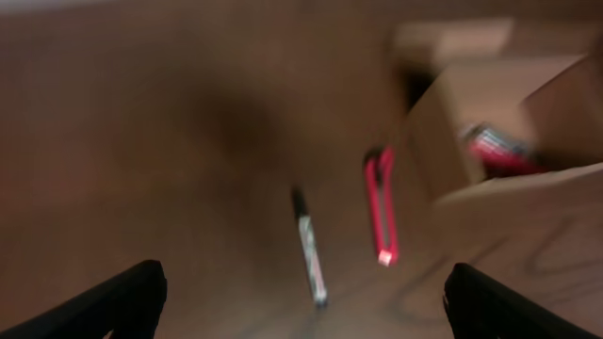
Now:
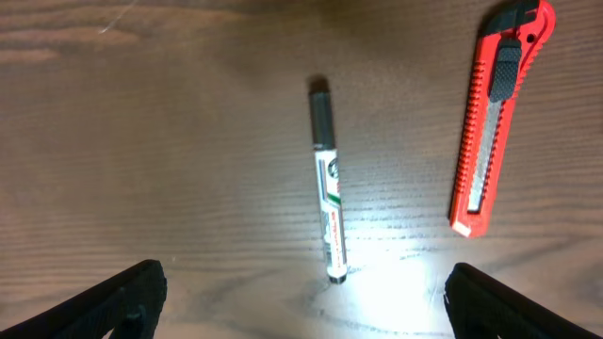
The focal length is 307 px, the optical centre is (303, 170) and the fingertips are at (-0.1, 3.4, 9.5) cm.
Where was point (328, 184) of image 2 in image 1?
[308, 238]
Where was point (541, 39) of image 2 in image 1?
[389, 163]
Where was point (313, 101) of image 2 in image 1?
[294, 194]
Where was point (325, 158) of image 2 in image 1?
[305, 222]
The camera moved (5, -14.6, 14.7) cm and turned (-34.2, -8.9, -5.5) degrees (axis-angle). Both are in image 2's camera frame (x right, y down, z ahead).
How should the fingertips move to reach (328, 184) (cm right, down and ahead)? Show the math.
Match in image 1: (308, 238)
Lens distortion: small
With the camera's turn undone = (308, 238) rotated by (34.2, 8.9, 5.5) degrees = (362, 50)
Parallax in y = 50 - 184 = -134 px
Pixels from centre = 50 - 170 = -120 px
Depth = (focal length · move down - pixels from centre · move ahead) / parallax = (307 · (-14.6) - (-120) · 14.7) / (-134) = (-4482.2 - (-1764)) / (-134) = -2718.2 / (-134) = 20.3 cm
Right of the camera = (x - centre x) · depth / focal length = (328 - 303) · 20.3 / 307 = 1.7 cm
Down from the camera = (y - centre y) · depth / focal length = (184 - 170) · 20.3 / 307 = 0.9 cm
Offset = (right, down, depth) - fingertips = (1.7, 0.9, 20.3) - (-0.1, 3.4, 9.5) = (1.8, -2.5, 10.8) cm
Between the fingers? no
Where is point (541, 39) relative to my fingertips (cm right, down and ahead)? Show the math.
Match in image 1: (389, 163)
Lens distortion: small
With the camera's turn undone = (389, 163) rotated by (34.2, 8.9, 5.5) degrees = (482, -42)
Parallax in y = -42 - 39 = -81 px
Pixels from centre = -42 - 170 = -212 px
Depth = (focal length · move down - pixels from centre · move ahead) / parallax = (307 · (-14.6) - (-212) · 14.7) / (-81) = (-4482.2 - (-3116.4)) / (-81) = -1365.8 / (-81) = 16.9 cm
Right of the camera ≈ 13.3 cm
Down from the camera ≈ -7.3 cm
Offset = (right, down, depth) - fingertips = (13.3, -7.3, 16.9) - (-0.1, 3.4, 9.5) = (13.4, -10.7, 7.4) cm
Between the fingers? no
